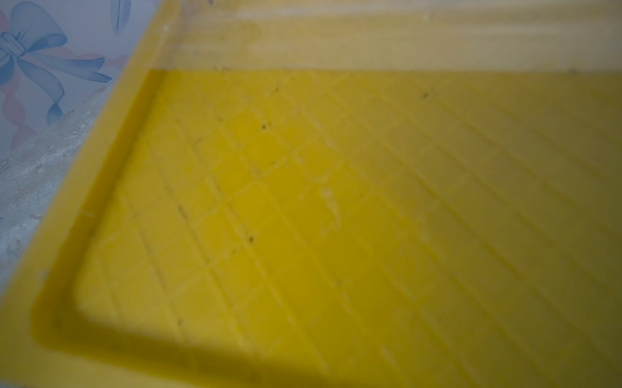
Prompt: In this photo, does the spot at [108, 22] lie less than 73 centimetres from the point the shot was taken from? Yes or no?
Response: yes

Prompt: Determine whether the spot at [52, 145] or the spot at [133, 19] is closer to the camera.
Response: the spot at [52, 145]

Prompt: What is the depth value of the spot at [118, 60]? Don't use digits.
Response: forty-two centimetres

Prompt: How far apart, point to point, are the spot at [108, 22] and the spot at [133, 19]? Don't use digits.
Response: four centimetres

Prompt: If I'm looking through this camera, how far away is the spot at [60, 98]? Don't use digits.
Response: thirty-nine centimetres

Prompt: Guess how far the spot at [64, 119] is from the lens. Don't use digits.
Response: thirty-six centimetres

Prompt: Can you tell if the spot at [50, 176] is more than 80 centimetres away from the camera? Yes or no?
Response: no

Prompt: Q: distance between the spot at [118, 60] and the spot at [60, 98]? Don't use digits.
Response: twelve centimetres

